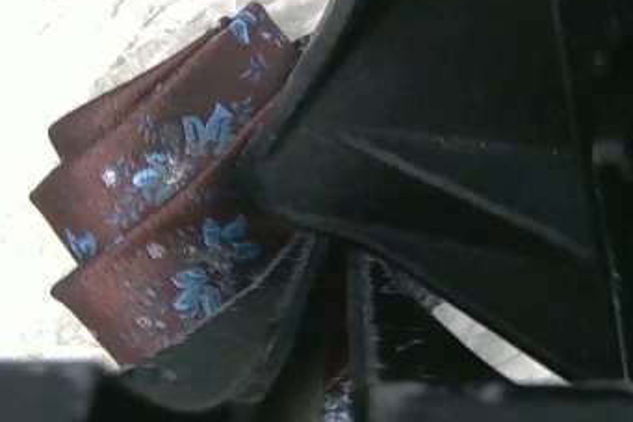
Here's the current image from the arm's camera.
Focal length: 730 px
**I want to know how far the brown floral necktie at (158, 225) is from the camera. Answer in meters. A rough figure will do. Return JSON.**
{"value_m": 0.14}

